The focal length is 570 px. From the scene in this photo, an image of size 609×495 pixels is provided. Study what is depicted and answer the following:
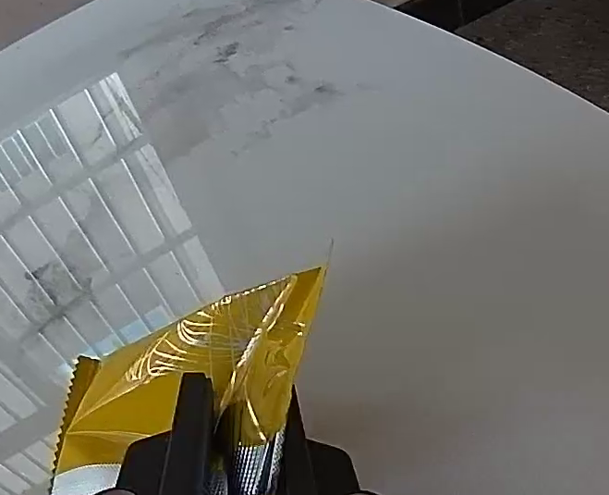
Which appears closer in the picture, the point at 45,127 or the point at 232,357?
the point at 232,357

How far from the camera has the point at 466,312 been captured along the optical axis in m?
0.159

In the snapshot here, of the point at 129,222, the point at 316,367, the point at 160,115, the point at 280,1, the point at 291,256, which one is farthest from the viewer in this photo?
the point at 280,1

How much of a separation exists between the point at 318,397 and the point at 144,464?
0.072 meters

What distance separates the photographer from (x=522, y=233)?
173 millimetres

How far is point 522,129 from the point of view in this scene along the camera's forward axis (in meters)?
0.207

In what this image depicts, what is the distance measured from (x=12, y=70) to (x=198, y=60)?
20.0 centimetres

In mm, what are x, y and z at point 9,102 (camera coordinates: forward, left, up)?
(355, 206, 104)

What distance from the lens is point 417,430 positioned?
0.137 metres

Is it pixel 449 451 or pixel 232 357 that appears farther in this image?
pixel 449 451

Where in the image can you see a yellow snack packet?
(173, 389)

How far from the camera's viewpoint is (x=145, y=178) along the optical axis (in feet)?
0.791

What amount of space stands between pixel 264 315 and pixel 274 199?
0.354 feet

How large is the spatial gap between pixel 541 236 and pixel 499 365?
0.049 meters

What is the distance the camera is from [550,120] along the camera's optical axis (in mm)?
208

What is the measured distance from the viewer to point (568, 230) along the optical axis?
0.169 meters

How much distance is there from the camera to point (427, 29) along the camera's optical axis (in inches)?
10.93

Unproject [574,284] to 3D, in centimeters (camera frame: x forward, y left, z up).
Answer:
(15.5, -8.0, -1.1)
